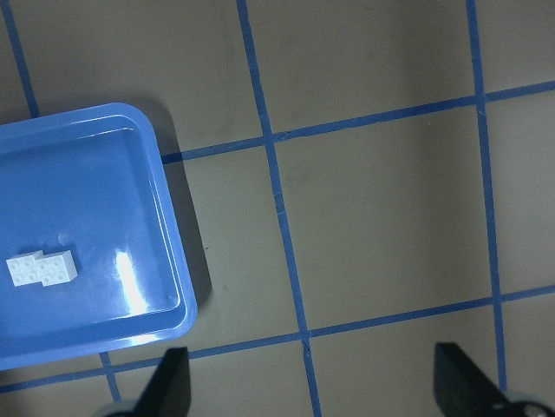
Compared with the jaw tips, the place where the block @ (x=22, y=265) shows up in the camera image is higher.
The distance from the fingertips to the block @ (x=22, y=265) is 0.418 m.
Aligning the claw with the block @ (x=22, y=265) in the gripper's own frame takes 0.302 m to the left and 0.038 m down.
